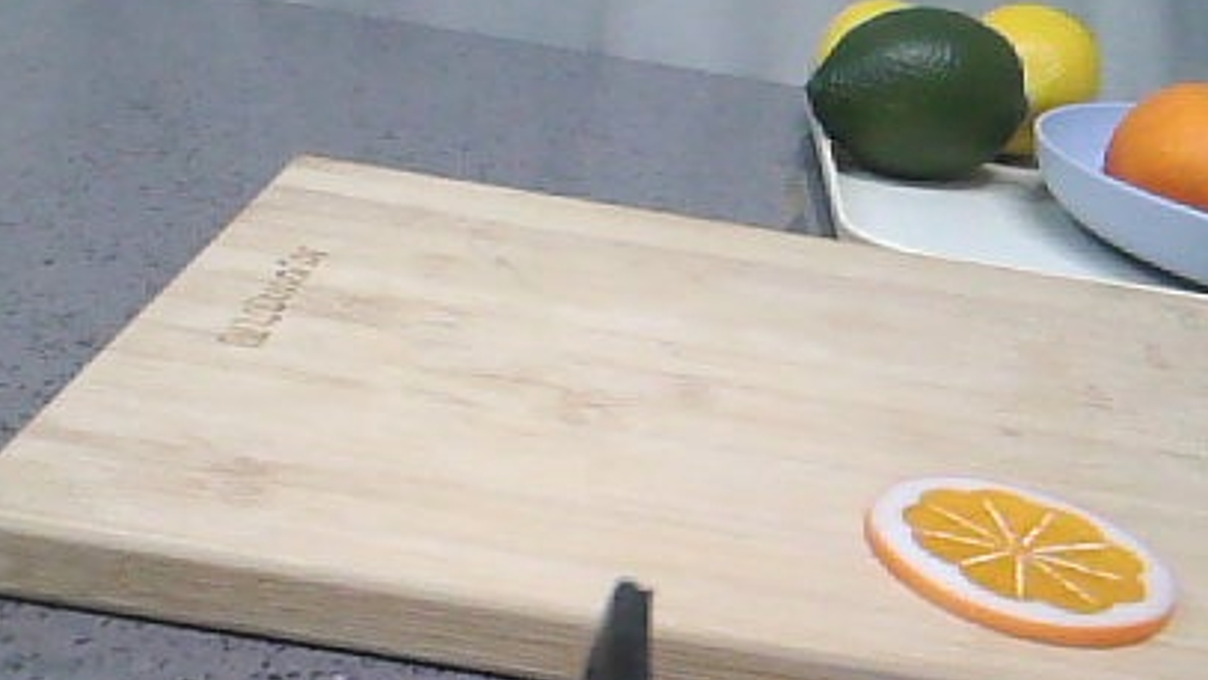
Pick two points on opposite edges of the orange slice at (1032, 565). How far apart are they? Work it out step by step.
Physical size ~ 5.8 cm
Opposite edges: (872, 512), (1170, 611)
Size in pixels = sqrt((1170 - 872)**2 + (611 - 512)**2) = 314 px
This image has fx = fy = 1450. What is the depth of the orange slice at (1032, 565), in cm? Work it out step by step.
Depth = focal length * physical size / size in pixels = 1450 * 5.8 / 314 = 26.8 cm
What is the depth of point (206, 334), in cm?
33.2
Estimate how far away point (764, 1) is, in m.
0.752
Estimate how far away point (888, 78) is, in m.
0.573
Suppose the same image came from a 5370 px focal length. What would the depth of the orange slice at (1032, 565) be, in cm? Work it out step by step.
Depth = focal length * physical size / size in pixels = 5370 * 5.8 / 314 = 99.2 cm
